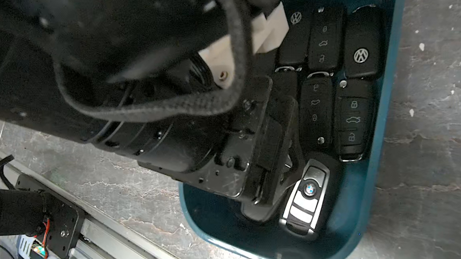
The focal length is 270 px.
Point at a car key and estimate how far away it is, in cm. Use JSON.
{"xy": [354, 94], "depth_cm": 23.3}
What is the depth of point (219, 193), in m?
0.150
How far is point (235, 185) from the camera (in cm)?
14.6
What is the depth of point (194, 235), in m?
0.308
